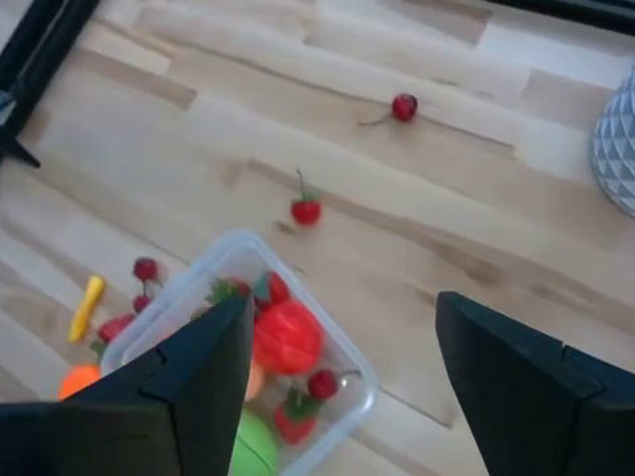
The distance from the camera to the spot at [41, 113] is 20.4 in.
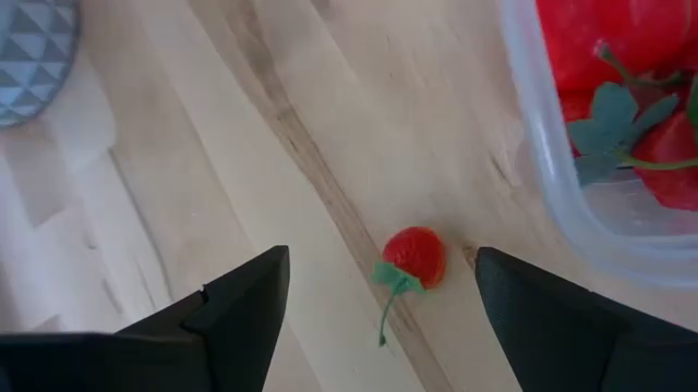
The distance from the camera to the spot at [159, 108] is 7.8 in.
